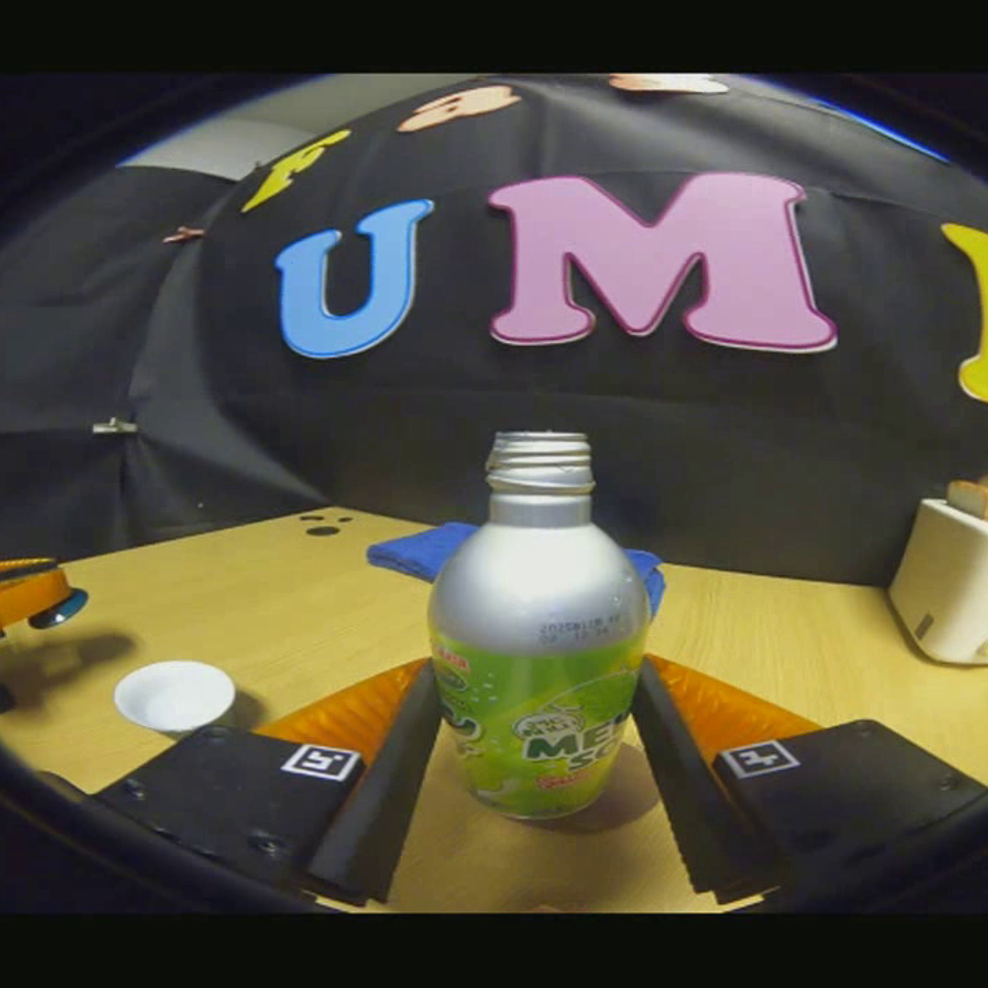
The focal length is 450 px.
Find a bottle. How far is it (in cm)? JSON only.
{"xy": [541, 594], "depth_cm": 10.6}
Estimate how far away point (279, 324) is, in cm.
67.3
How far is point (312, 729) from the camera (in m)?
0.09
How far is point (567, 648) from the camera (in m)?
0.10
